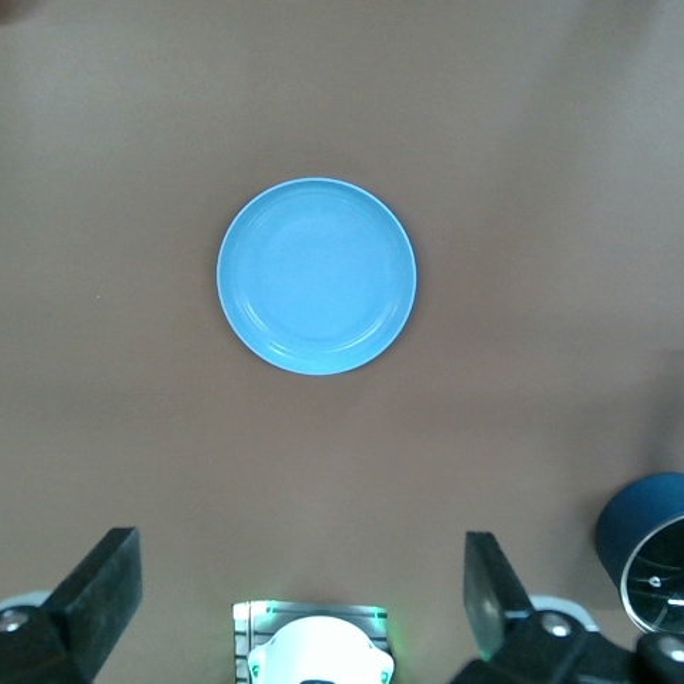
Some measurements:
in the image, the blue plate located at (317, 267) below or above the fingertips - Above.
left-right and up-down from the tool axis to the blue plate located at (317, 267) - 1.3cm left / 9.1cm up.
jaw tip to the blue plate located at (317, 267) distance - 42.6cm.
